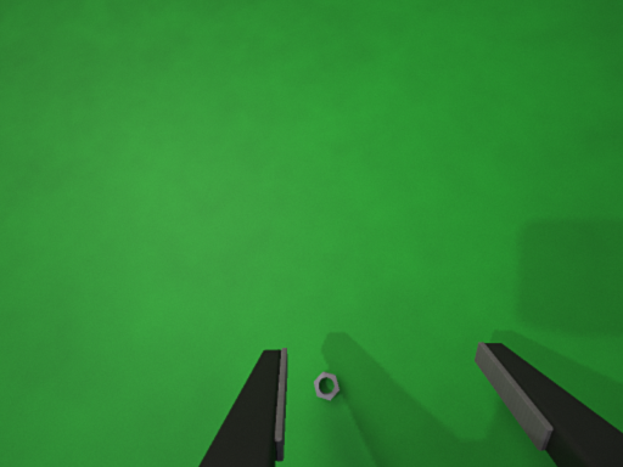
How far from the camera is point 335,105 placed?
0.188 m

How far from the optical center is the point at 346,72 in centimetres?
19.6

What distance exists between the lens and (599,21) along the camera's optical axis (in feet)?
0.639

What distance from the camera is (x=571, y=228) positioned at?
15.0cm

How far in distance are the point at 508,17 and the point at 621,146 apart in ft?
0.354

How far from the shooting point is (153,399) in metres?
0.138

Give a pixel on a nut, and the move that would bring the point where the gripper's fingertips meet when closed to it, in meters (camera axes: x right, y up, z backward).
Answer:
(326,394), offset (-0.019, -0.024, -0.018)

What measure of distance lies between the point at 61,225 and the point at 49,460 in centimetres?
11.2

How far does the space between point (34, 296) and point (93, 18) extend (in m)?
0.210

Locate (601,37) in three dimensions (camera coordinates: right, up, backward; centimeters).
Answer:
(17.7, 12.0, -19.0)

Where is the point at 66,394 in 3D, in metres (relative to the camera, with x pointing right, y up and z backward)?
(-0.111, -0.073, -0.142)

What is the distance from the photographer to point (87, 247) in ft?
0.549

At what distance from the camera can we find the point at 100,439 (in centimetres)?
13.4

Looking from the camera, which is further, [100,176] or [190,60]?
[190,60]

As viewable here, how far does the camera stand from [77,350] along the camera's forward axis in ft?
0.486

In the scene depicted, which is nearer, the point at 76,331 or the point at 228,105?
the point at 76,331

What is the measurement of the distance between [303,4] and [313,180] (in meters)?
0.144

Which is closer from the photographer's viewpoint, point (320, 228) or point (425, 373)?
point (425, 373)
